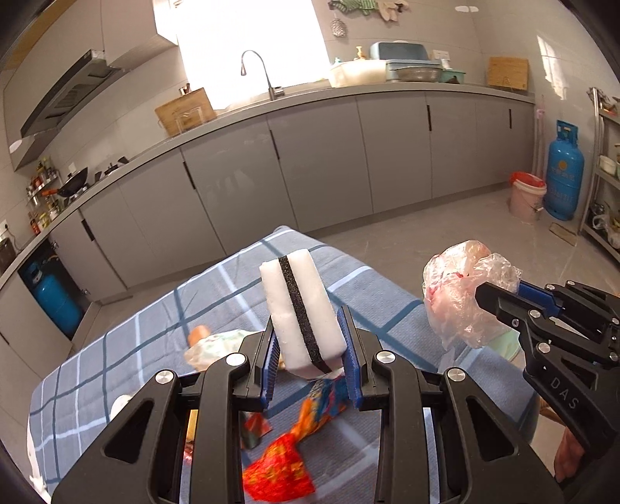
Depth estimate for the spot at (x=112, y=218), please. I need it in cm. A rough figure will do. Number only. -> 101
Depth estimate for the spot at (x=452, y=218), please. I need it in cm. A rough figure will do. Number only. -> 121
Depth estimate for the spot at (x=479, y=268), please. I need it in cm. A rough figure will do. Number only. -> 13
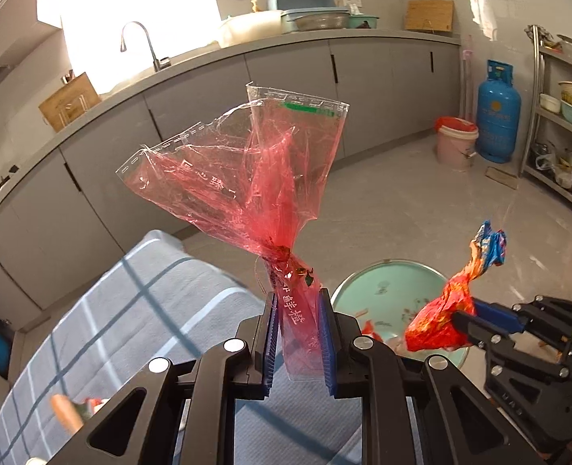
Depth estimate for the spot at (x=113, y=180), please. I need it in cm. A rough figure will do. Number only. -> 85
Depth estimate for the spot at (x=129, y=255), please. I need it in cm. A rough figure will do. Number only. -> 37
Depth estimate for the spot at (x=376, y=153), please. I need it in cm. A rough figure will do. Number only. -> 139
